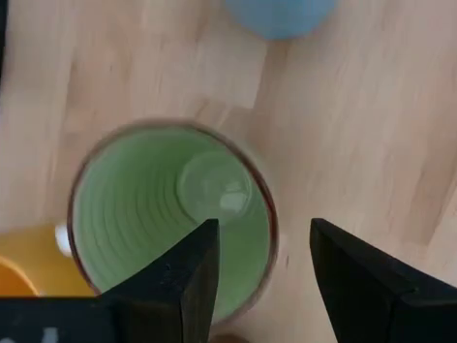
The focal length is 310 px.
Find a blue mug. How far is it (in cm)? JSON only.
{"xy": [278, 18], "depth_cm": 20.4}
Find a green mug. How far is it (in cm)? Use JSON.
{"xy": [167, 175], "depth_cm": 20.3}
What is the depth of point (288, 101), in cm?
21.1
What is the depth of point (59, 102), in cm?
23.6
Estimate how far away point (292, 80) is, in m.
0.209
